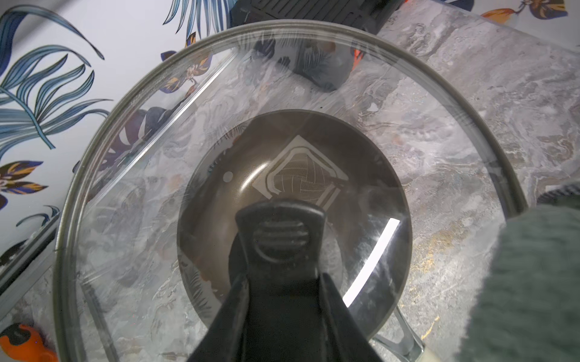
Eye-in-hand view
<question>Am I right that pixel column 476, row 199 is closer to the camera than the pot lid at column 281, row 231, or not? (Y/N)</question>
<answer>N</answer>
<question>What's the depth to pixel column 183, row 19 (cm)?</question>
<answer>About 37.8 centimetres</answer>
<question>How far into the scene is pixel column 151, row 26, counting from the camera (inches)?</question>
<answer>About 13.5 inches</answer>
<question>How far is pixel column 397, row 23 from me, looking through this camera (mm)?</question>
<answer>About 445 millimetres</answer>
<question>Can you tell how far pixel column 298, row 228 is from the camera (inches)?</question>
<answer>About 3.3 inches</answer>
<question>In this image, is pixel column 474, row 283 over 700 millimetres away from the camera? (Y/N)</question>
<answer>N</answer>
